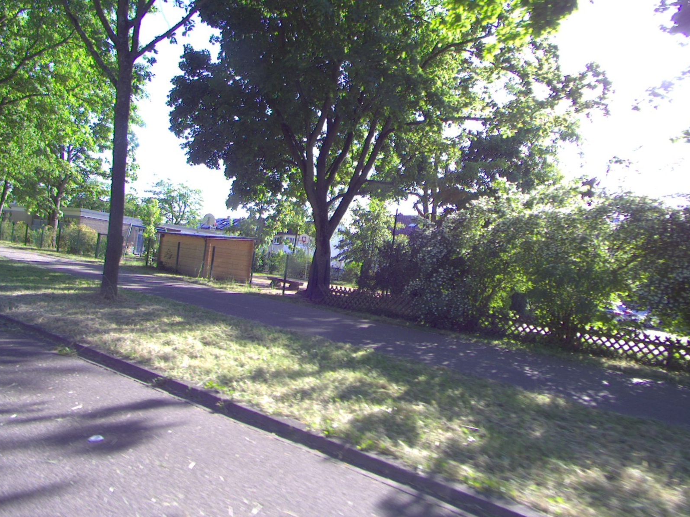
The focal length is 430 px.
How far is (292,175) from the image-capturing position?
60.7 feet

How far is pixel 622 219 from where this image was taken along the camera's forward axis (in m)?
10.1

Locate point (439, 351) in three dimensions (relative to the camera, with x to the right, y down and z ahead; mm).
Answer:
(1838, 1767, 8313)

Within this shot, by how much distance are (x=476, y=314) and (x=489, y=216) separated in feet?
8.45

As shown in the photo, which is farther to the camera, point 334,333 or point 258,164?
point 258,164

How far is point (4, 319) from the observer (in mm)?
6869

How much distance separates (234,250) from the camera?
2134 cm

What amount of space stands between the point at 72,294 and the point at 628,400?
11.0m

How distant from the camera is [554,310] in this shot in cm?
995

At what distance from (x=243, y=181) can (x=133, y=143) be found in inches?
858

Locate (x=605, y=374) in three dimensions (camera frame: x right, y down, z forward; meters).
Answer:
(4.95, 2.12, 8.07)

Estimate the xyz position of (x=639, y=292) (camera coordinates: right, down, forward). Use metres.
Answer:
(6.03, 0.68, 8.77)

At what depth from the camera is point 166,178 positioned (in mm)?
77993

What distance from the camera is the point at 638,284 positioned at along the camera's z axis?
10.8 metres

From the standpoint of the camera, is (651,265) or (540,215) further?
(540,215)

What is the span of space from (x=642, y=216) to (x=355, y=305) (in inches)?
350

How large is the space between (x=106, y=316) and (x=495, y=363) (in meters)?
7.09

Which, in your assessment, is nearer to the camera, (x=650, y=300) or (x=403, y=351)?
(x=403, y=351)

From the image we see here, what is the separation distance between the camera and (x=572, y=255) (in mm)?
11200

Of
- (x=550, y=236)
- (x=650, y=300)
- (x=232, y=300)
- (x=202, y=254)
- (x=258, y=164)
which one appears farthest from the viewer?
(x=202, y=254)

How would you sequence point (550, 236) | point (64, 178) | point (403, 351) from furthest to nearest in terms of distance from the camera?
point (64, 178), point (550, 236), point (403, 351)

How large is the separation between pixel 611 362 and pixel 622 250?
97.1 inches

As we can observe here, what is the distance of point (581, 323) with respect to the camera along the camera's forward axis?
429 inches
